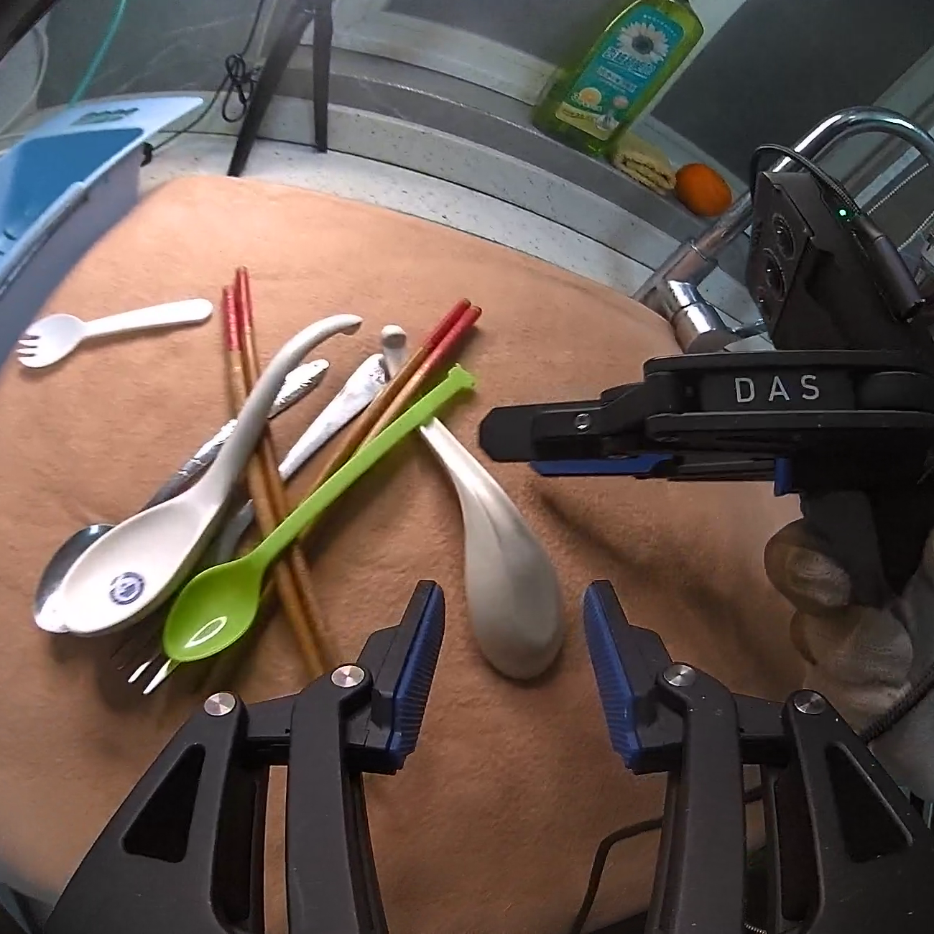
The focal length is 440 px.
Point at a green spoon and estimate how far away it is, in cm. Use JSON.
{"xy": [215, 611], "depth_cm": 11.7}
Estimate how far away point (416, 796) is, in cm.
13.1
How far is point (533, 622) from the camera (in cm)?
16.0
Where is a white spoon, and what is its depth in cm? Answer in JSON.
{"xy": [510, 575], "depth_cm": 15.8}
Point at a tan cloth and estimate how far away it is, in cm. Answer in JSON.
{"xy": [490, 825], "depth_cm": 13.6}
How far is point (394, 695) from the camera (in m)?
0.075
